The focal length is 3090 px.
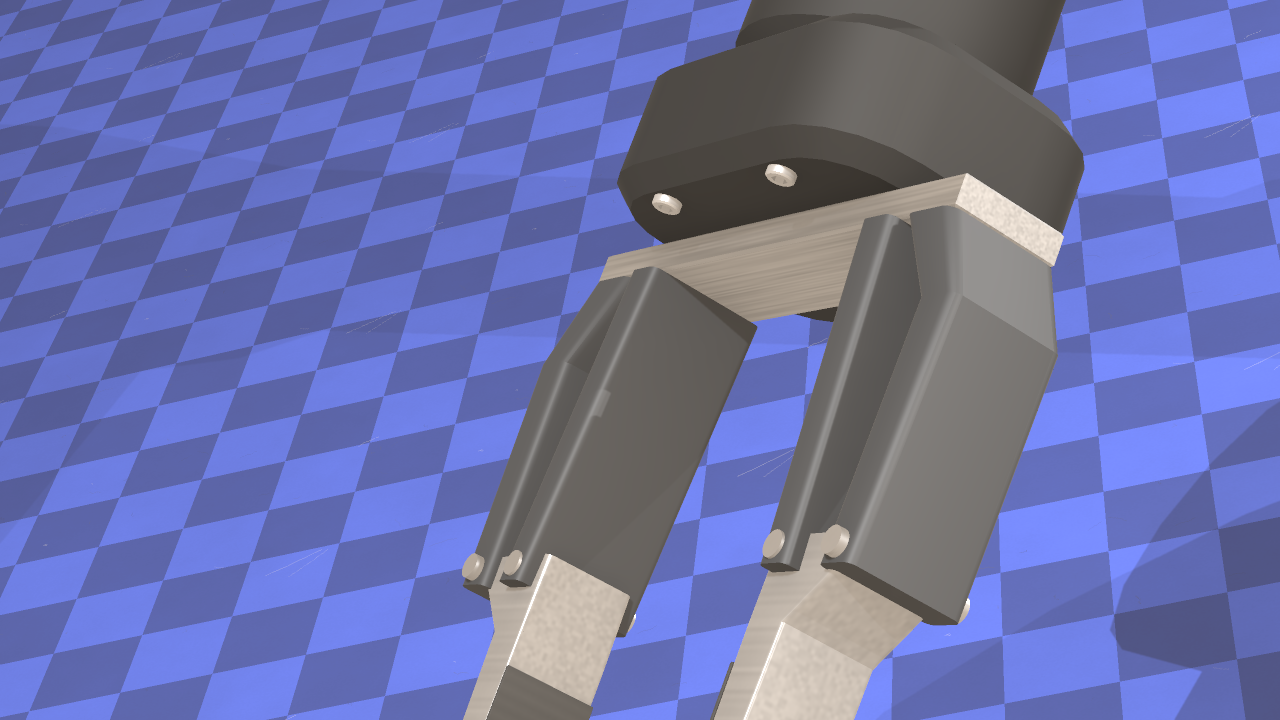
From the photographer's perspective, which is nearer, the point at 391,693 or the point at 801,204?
the point at 801,204

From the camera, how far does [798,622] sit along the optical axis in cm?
44.7

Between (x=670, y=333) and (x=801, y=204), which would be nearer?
(x=801, y=204)

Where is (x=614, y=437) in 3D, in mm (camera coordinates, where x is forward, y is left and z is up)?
(524, 4, -13)

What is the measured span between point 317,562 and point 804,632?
2.149 ft

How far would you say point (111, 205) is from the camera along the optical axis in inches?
56.32

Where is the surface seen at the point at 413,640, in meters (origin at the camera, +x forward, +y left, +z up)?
(1.024, 0.075, -0.093)

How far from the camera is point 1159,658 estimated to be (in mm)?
895

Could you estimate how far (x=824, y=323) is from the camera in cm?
112.9

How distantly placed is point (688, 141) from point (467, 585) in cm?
8.9

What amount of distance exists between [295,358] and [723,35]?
10.84 inches

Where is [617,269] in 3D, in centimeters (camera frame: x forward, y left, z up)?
(54.4, 0.4, 1.6)

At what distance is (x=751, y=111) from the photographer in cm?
48.9

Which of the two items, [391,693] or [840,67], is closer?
[840,67]

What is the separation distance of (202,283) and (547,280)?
0.179 meters

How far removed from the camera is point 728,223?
1.689 ft

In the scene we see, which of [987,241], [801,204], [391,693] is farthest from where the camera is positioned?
[391,693]

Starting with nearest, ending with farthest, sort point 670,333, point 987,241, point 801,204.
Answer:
point 987,241 < point 801,204 < point 670,333

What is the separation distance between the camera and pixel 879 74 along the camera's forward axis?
1.560 ft

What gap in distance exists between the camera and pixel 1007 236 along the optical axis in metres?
0.464

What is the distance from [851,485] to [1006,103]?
75 mm

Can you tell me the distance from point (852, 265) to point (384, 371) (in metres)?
0.741

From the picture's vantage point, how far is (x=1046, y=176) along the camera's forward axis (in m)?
0.487
